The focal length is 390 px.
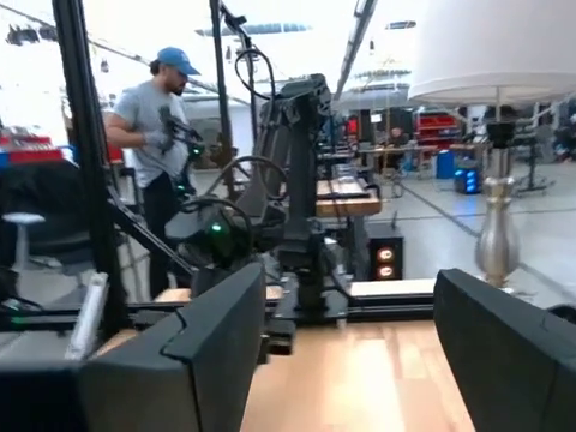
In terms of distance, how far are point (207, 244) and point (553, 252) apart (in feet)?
12.47

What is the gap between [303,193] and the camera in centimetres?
64.1

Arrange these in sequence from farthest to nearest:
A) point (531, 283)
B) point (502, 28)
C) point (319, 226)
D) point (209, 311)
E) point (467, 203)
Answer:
point (467, 203) > point (531, 283) > point (319, 226) > point (502, 28) > point (209, 311)

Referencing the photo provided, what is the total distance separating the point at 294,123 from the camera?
59.3 cm

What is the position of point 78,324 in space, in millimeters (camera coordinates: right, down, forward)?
(-347, 181, 674)

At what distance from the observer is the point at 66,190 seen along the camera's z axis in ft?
9.35

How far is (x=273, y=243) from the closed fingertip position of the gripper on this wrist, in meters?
0.44

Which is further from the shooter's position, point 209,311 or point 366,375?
point 366,375

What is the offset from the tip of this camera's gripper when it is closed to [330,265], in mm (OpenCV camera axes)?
(56, 68, 563)

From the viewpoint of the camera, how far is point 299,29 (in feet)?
15.90

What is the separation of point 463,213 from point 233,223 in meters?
5.13

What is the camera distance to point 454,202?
5.62m

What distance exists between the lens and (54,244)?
2.65m

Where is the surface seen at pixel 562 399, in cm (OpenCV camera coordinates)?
(4.1, 2.8, 5.5)

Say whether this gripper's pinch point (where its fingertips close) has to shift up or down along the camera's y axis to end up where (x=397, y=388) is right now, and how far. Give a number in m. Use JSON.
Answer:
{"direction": "down", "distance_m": 0.203}

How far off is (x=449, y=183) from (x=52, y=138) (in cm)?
578.4

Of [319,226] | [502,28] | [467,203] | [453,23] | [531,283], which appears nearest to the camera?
[502,28]

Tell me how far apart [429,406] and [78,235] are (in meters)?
2.81

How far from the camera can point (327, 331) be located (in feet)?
2.15

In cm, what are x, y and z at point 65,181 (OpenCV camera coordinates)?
(-155.8, -24.1, 284.4)

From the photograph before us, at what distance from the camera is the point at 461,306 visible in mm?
85

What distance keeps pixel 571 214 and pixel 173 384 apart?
5.70 meters

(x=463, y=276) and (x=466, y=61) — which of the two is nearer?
(x=463, y=276)

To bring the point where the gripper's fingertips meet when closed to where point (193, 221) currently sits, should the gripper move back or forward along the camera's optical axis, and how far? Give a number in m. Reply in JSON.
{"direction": "forward", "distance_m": 0.364}

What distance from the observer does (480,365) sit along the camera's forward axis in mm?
78

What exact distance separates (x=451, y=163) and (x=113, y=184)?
6560 mm

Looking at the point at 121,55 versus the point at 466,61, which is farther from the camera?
the point at 121,55
